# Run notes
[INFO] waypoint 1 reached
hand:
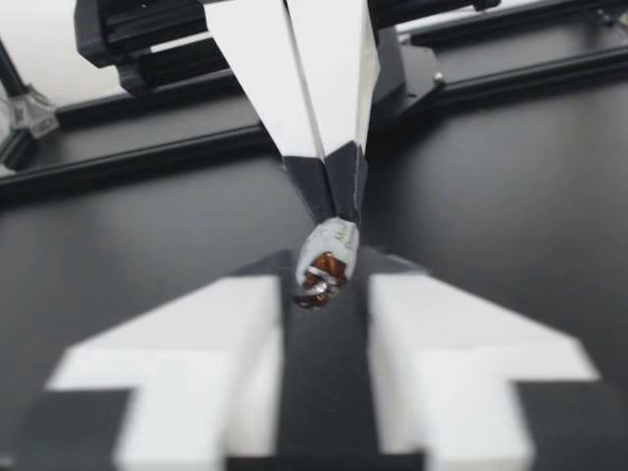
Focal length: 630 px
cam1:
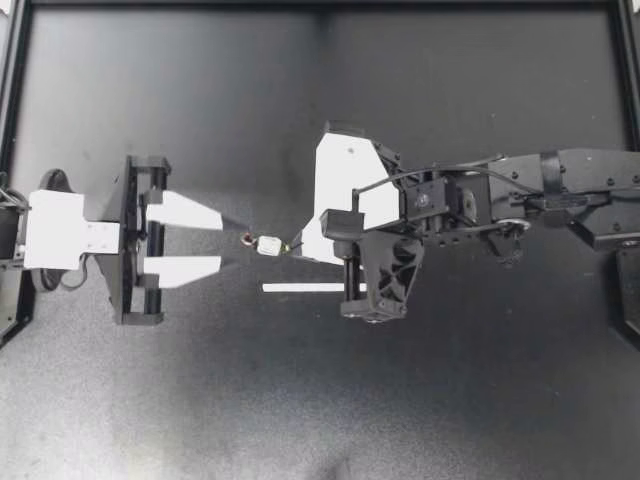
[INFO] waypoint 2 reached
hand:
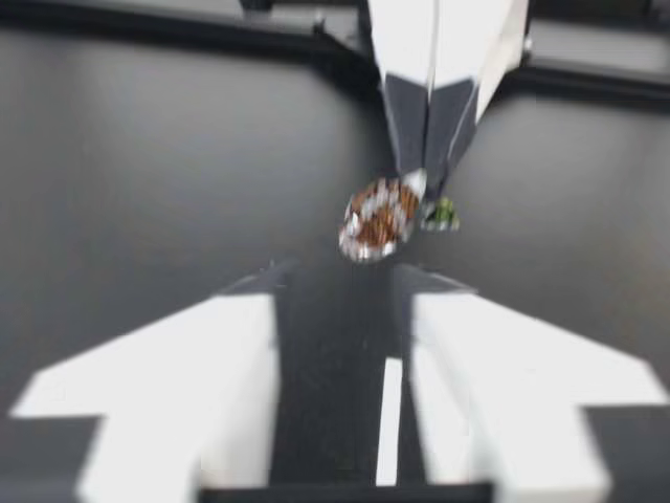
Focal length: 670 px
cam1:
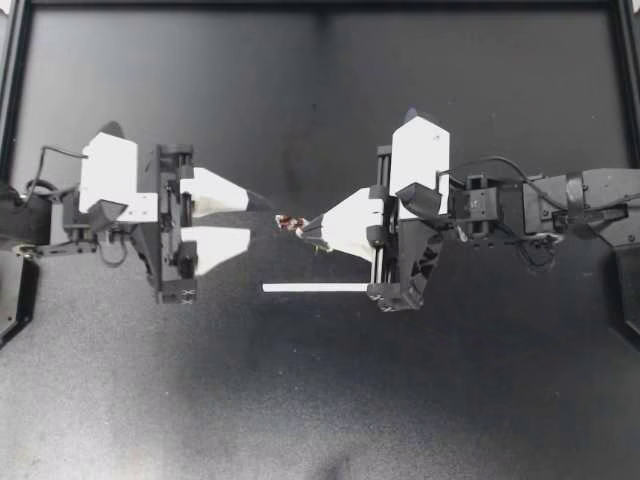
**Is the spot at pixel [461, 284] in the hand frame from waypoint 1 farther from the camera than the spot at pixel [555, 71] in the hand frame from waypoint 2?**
nope

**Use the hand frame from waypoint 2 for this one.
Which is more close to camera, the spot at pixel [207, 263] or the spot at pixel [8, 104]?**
the spot at pixel [207, 263]

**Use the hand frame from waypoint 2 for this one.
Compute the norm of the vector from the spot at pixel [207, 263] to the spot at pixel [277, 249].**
44 mm

